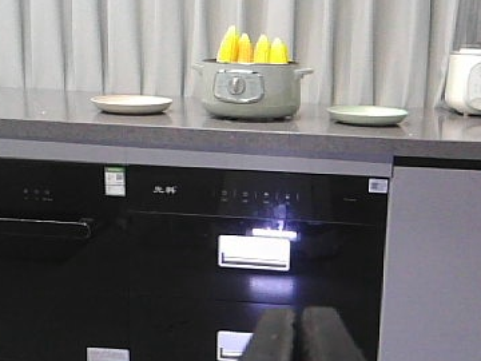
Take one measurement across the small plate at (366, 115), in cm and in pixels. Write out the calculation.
Real size ≈ 17.6 cm
Edges: (332, 115), (406, 115)
Size in pixels = 406 − 332 = 74 px
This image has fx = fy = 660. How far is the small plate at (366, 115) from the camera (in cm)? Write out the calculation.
Depth = focal length × real size ÷ size in pixels = 660 × 17.6 ÷ 74 = 157.0 cm
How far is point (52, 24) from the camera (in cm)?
210.3
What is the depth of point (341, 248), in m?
1.496
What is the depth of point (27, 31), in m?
2.123
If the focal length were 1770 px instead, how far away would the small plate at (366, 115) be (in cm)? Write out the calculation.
Depth = focal length × real size ÷ size in pixels = 1770 × 17.6 ÷ 74 = 421.0 cm
